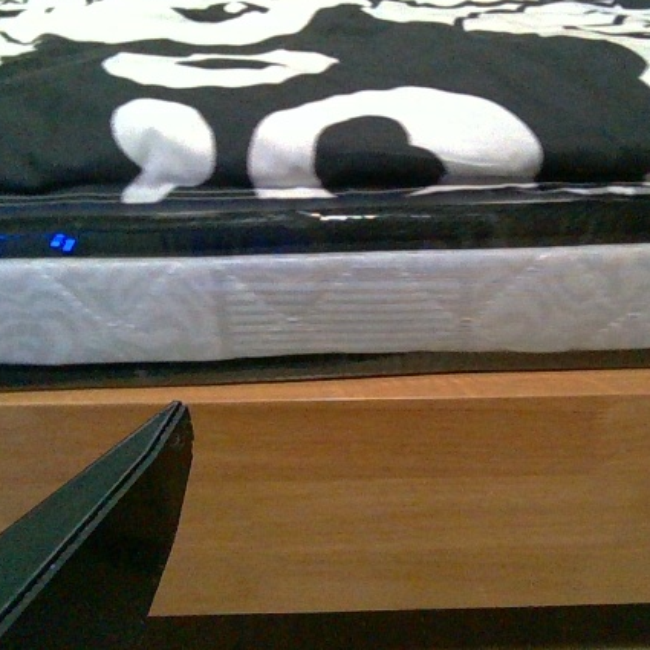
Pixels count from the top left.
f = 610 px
> How far would my fingertips travel in a straight line to get to the black-and-white quilt at pixel 147,77?
25.8 centimetres
